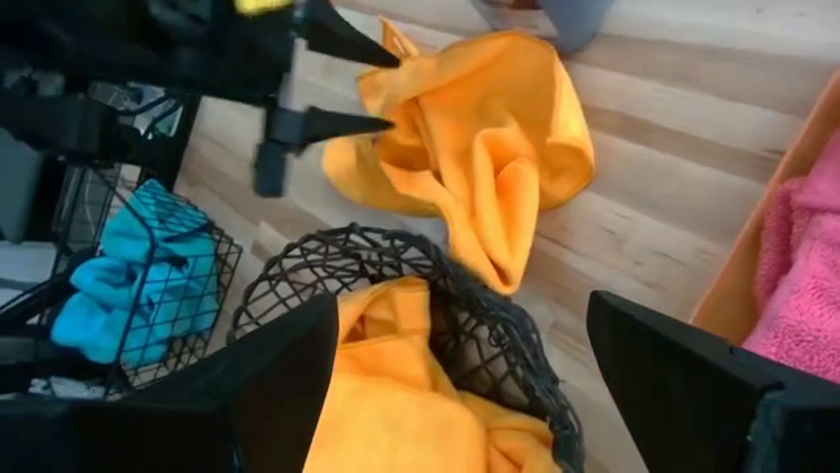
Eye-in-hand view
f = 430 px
### Tell me the sideways offset of the pink towel located at (x=794, y=337) relative to the end effector.
17.2 centimetres right, roughly.

### Please find the distance between the orange-yellow towel located at (x=479, y=159) and the gripper's fingertips.
Close to 23.5 centimetres.

### How big a vertical shift, in the end effector's frame, aims the gripper at the pink towel located at (x=794, y=337)?
Go 6.3 centimetres down.

### Please estimate how far the pink towel located at (x=794, y=337) lies ahead of the gripper tips along its pointing axis.
About 8.3 centimetres.

